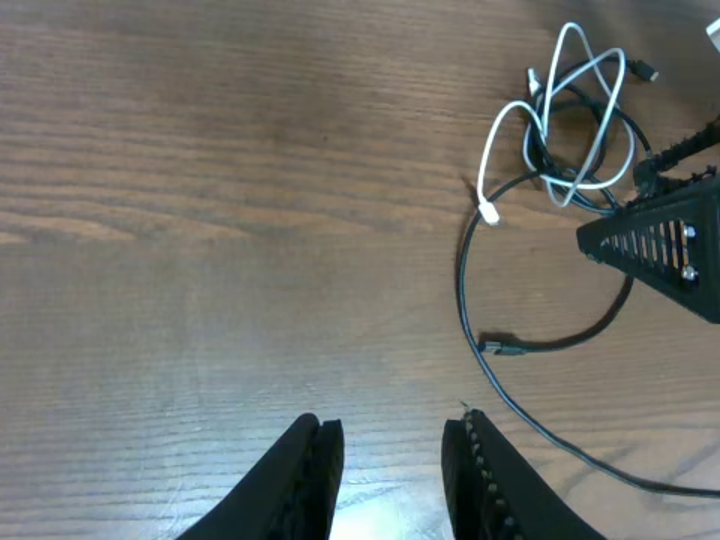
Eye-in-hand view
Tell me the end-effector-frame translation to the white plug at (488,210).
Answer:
You'd move 73 mm to the right, 52 mm down and 286 mm forward.
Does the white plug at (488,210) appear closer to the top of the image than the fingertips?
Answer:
Yep.
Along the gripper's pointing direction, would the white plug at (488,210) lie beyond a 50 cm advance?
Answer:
Nope.
